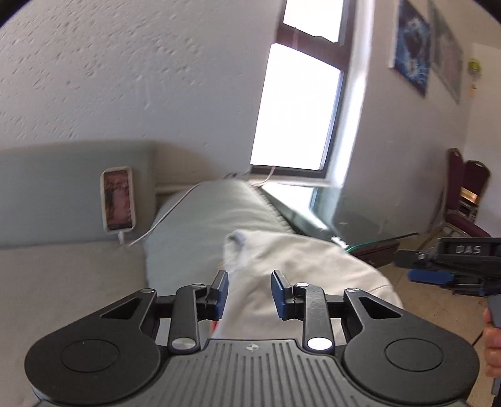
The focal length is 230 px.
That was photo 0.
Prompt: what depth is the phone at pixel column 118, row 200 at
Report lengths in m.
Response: 0.504 m

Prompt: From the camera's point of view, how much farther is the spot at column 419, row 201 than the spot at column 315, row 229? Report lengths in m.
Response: 0.817 m

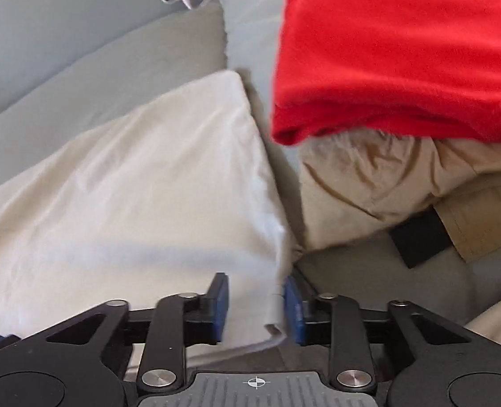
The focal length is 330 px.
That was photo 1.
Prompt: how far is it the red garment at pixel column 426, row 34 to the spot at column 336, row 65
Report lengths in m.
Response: 0.051 m

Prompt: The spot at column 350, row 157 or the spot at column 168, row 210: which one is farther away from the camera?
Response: The spot at column 168, row 210

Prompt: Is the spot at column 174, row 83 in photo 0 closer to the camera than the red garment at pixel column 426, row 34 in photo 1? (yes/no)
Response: No

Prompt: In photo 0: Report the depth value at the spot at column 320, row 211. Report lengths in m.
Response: 0.779 m

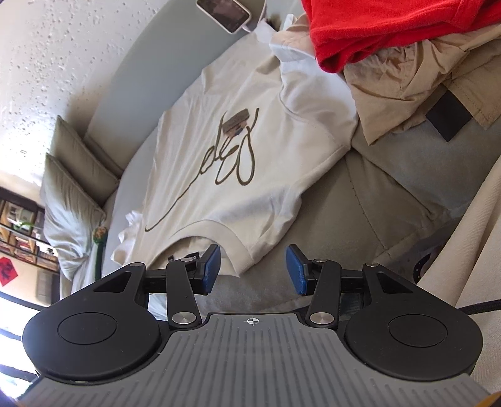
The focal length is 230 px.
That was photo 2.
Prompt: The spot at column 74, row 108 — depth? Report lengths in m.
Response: 0.771 m

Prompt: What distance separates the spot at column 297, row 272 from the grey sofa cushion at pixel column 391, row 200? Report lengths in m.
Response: 0.116 m

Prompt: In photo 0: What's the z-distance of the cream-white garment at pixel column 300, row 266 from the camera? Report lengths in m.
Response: 0.299 m

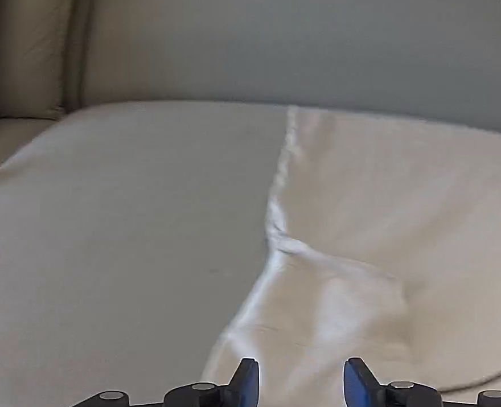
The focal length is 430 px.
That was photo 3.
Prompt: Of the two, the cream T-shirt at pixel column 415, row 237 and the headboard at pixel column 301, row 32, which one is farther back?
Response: The headboard

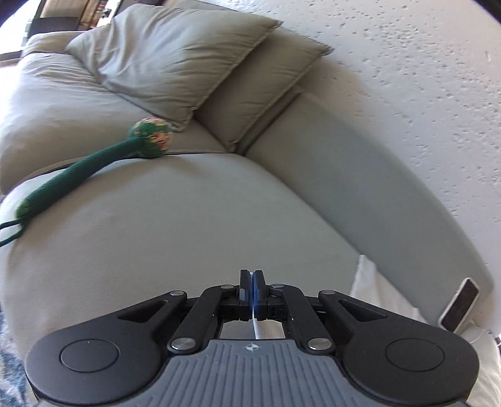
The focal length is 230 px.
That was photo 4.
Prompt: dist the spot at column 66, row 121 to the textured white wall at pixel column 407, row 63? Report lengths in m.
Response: 0.899 m

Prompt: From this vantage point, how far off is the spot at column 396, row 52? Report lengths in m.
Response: 0.483 m

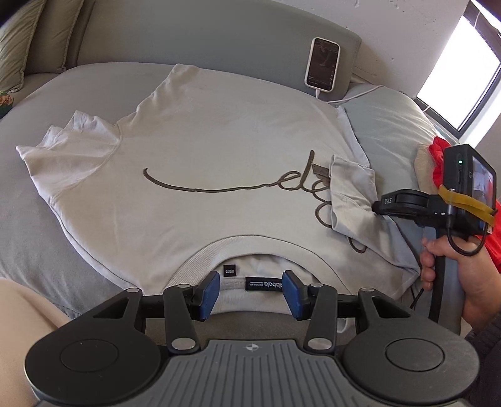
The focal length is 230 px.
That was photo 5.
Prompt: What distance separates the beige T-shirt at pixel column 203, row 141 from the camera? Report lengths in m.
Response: 0.293 m

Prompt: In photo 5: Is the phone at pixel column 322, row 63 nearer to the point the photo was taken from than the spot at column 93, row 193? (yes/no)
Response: No

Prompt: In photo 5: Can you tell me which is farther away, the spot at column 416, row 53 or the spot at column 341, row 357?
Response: The spot at column 416, row 53

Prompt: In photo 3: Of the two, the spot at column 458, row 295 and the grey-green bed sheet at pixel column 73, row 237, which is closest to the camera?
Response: The spot at column 458, row 295

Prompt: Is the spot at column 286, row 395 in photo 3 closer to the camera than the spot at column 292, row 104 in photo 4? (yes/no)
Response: Yes

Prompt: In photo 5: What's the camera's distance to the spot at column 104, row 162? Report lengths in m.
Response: 0.209 m

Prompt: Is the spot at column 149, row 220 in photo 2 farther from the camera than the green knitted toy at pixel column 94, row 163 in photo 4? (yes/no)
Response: Yes

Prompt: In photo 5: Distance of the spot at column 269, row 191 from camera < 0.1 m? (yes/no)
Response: No

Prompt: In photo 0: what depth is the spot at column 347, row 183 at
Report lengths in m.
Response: 1.040 m

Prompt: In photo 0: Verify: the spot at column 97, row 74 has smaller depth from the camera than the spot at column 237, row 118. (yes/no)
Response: Yes

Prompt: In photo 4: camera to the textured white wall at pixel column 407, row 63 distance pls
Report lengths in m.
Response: 0.477 m

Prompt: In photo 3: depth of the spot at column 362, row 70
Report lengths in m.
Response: 0.603 m

